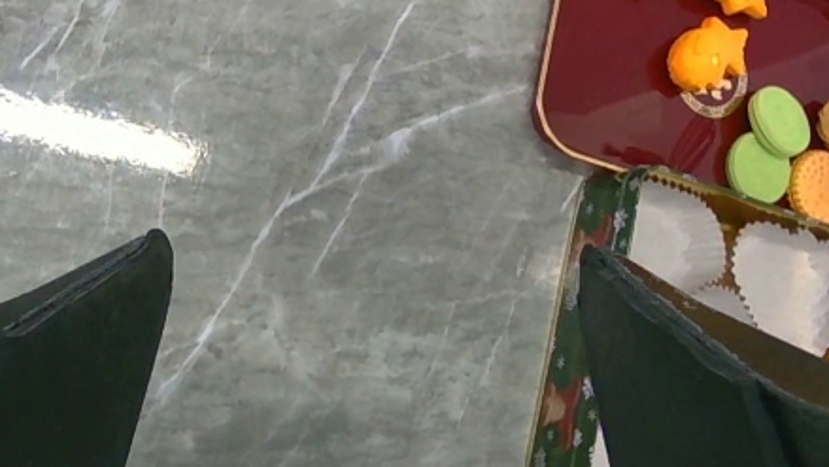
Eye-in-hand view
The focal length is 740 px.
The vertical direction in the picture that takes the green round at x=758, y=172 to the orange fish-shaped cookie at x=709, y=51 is up.
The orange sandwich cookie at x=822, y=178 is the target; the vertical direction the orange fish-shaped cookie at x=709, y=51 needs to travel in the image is down.
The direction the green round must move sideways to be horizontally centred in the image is left.
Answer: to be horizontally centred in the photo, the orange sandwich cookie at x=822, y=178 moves left.
